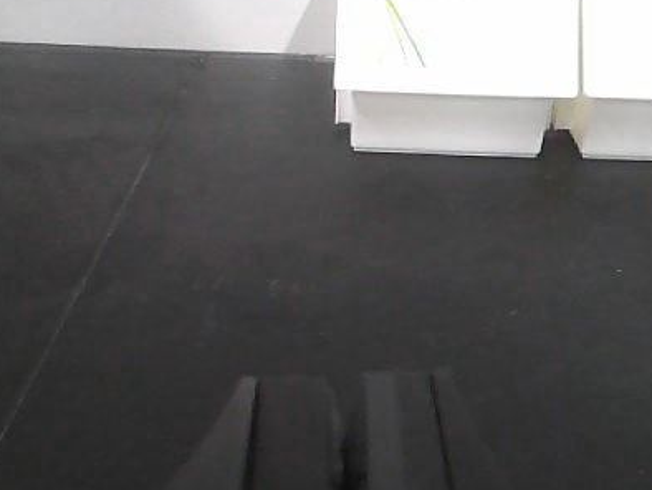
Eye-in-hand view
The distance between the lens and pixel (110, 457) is 31.8 cm.
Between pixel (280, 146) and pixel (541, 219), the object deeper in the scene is pixel (280, 146).
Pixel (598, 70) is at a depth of 50.8 cm.
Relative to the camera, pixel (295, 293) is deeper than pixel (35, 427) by 8.0 cm.
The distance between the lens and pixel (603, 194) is 50.8 cm.
